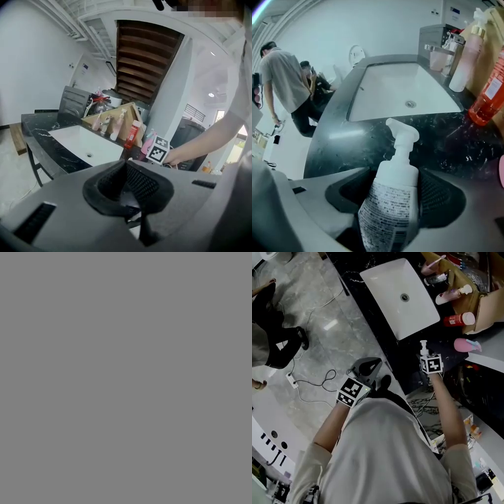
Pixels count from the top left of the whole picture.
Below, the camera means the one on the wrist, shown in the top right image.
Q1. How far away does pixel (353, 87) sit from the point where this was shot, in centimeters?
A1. Looks like 27.1 centimeters.

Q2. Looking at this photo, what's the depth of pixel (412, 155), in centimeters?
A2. Depth: 11.0 centimeters.

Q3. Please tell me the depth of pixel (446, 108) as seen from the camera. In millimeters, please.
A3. About 183 millimeters from the camera.

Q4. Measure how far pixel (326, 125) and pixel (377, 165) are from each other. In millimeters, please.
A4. Looks like 157 millimeters.

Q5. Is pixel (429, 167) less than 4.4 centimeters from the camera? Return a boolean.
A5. False

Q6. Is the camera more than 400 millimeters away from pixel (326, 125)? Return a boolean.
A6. False

